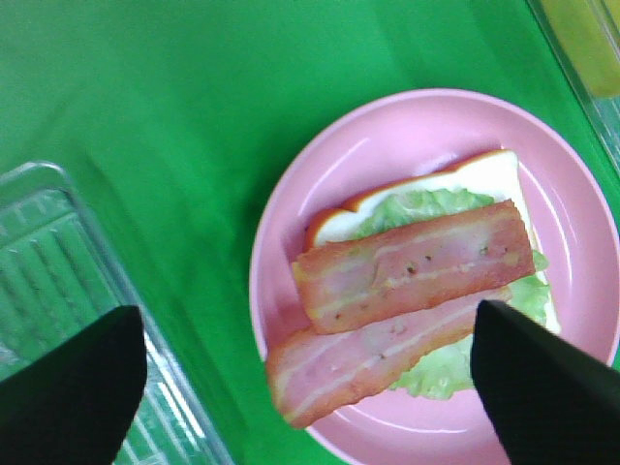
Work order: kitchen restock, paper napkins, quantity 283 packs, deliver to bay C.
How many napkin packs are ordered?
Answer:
The work order lists 283 packs of napkins.
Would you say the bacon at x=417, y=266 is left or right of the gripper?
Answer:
In the photo, the bacon at x=417, y=266 is found to the right of the gripper.
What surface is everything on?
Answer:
A plain green surface
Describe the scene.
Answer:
A pink plate holds a slice of bread topped with lettuce and two strips of bacon. It sits on a green surface, with a clear container at the left and another at the top right holding something yellow. Two dark, blurry gripper fingers reach in from the lower edges.
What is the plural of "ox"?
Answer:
Oxen
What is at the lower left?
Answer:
A clear plastic container
